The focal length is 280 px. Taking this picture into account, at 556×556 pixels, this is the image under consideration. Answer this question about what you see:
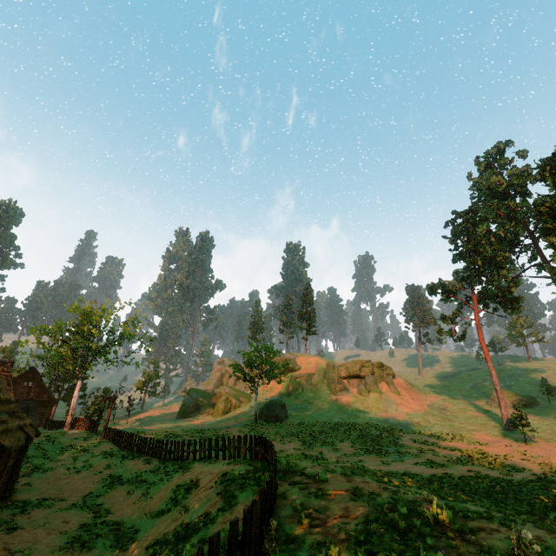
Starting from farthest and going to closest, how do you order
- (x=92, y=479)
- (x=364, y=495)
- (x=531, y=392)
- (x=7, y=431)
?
1. (x=531, y=392)
2. (x=92, y=479)
3. (x=7, y=431)
4. (x=364, y=495)

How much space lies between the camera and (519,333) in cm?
6812

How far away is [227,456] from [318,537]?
14553 mm

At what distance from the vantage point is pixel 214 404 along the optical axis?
165 ft

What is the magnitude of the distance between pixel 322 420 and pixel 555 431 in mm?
25351

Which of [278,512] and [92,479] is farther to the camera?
[92,479]

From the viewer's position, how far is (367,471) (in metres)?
15.8

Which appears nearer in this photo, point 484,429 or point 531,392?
point 484,429

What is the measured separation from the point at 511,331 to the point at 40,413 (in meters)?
99.3

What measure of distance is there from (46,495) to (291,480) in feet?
54.8

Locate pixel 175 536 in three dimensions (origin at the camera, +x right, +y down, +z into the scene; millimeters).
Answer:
(-3718, 9413, 10125)

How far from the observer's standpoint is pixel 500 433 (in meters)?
30.9

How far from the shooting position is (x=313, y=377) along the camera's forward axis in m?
50.4

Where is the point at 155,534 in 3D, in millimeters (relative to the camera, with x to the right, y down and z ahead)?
(-5172, 10800, 11695)

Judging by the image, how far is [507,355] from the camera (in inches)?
3022

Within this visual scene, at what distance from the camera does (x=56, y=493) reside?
1744 cm

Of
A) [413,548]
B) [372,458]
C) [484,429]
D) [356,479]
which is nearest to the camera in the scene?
[413,548]

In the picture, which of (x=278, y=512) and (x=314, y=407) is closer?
(x=278, y=512)

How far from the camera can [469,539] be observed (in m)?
6.60

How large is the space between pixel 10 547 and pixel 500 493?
75.6 feet

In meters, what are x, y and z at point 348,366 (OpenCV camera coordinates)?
(12.95, 16.13, 50.84)

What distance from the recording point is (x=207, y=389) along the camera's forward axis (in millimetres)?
54750

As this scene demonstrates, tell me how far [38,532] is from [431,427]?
36.3 m
